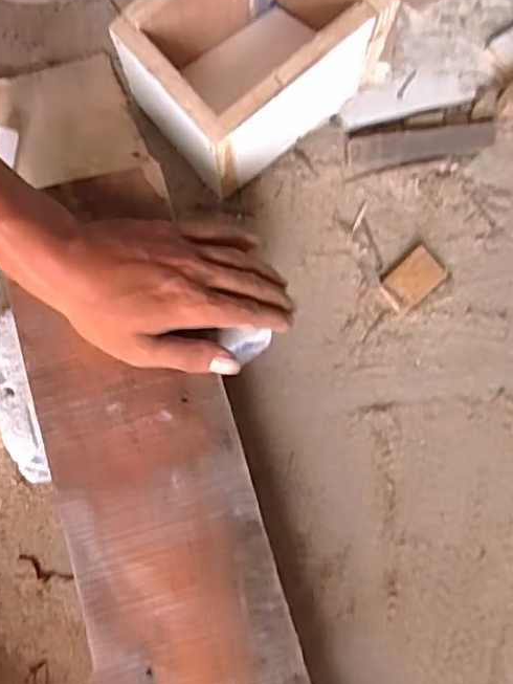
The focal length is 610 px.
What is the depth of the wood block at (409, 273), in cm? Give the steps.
Edge pixels: (388, 300), (436, 256)
Physical size ≈ 5.3 cm
Size in the image = √((436 − 388)² + (300 − 256)²) = 65 px
Depth = focal length × physical size ÷ size in the image = 610 × 5.3 ÷ 65 = 49.7 cm
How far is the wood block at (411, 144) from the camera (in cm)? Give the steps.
Edge pixels: (345, 156), (496, 132)
Physical size ≈ 12.7 cm
Size in the image = √((496 − 345)² + (156 − 132)²) = 153 px
Depth = focal length × physical size ÷ size in the image = 610 × 12.7 ÷ 153 = 50.6 cm
